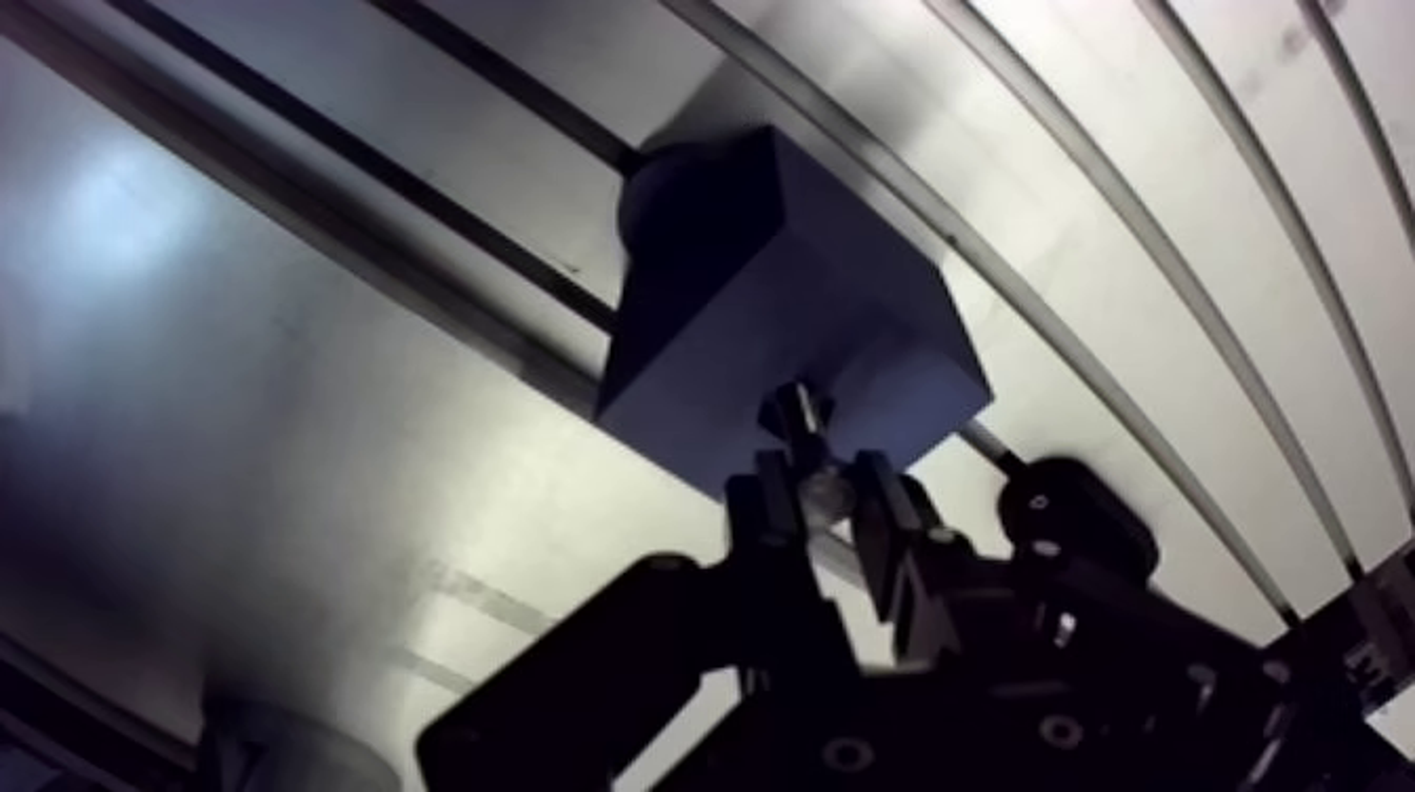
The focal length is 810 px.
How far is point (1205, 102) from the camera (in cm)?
20.6
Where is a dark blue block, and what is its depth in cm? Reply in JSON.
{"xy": [784, 293], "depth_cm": 18.3}
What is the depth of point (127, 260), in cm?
24.9
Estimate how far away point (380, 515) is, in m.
0.32
